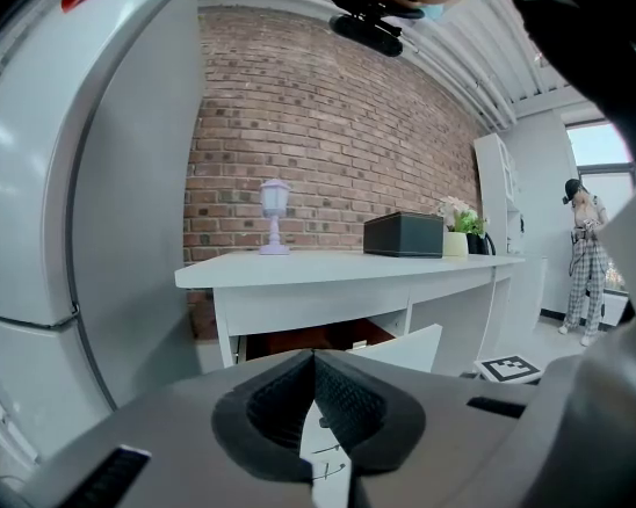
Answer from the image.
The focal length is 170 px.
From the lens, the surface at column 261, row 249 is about 415mm away.
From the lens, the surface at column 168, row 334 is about 385mm away.
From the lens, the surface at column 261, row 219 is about 727mm away.
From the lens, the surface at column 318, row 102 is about 786mm away.
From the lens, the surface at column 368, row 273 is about 188mm away.
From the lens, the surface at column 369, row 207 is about 920mm away.
